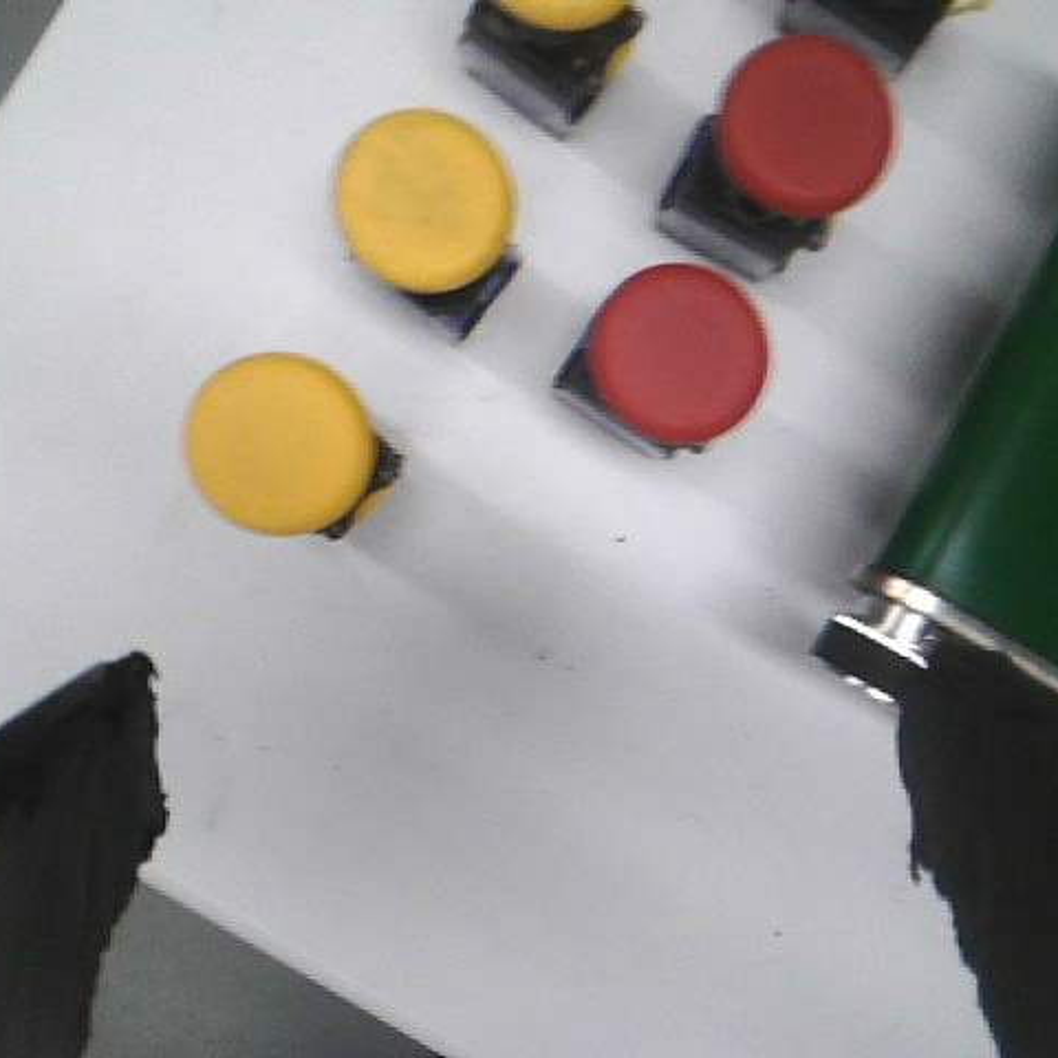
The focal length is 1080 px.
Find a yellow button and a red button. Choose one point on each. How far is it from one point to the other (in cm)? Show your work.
Yellow button: at (426, 197), depth: about 22.4 cm
Red button: at (679, 351), depth: about 22.6 cm
Gap across the image: about 6.2 cm
Depth gap = 22.6 - 22.4 = 0.2 cm
Distance = sqrt(gap across the image^2 + depth gap^2) = sqrt(6.2^2 + 0.2^2) = 6.2 cm
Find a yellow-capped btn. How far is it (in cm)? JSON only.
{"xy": [547, 56], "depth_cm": 26.2}
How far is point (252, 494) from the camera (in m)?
0.219
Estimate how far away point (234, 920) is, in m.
0.289
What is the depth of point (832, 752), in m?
0.300
